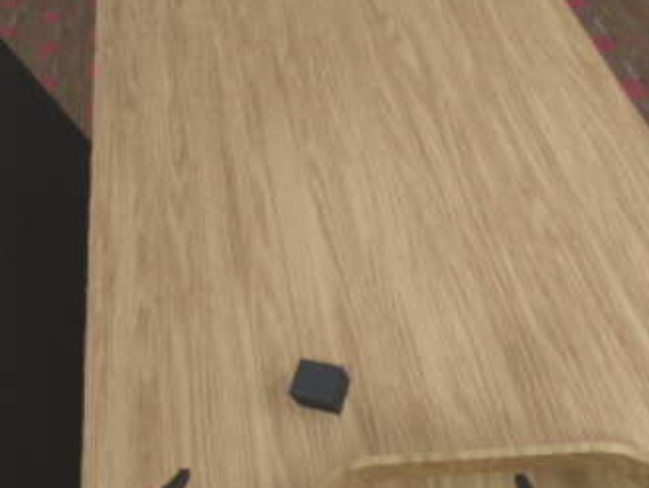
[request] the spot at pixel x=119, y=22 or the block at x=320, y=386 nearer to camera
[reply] The block at x=320, y=386
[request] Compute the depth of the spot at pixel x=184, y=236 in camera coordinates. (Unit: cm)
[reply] ~52.5 centimetres
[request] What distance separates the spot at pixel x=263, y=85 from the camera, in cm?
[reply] ~60.9 centimetres
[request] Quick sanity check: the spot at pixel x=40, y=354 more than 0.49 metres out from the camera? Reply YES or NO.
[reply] YES
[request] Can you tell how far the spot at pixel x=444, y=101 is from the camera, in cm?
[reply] ~53.9 centimetres
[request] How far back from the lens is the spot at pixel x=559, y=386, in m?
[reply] ~0.373 metres
